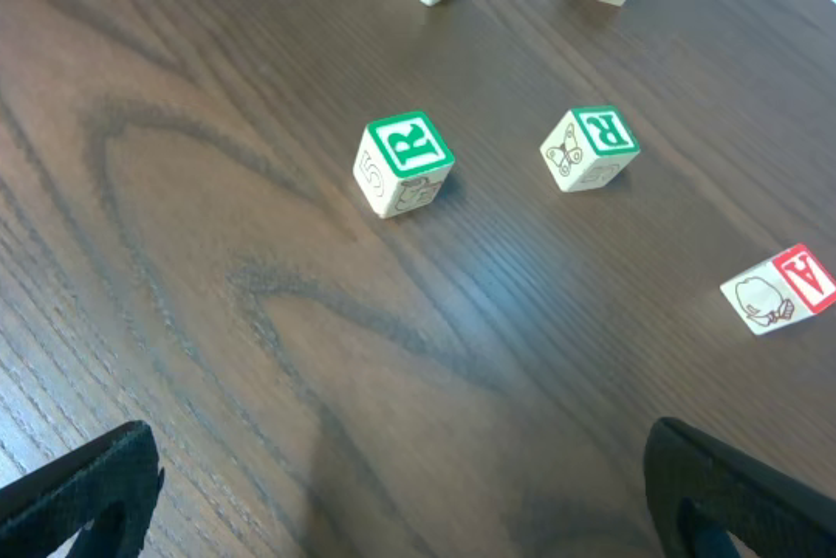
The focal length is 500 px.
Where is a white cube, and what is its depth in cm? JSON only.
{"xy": [785, 292], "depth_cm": 23.0}
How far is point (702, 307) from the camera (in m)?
0.249
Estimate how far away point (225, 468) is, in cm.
16.5
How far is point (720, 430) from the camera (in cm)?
22.0
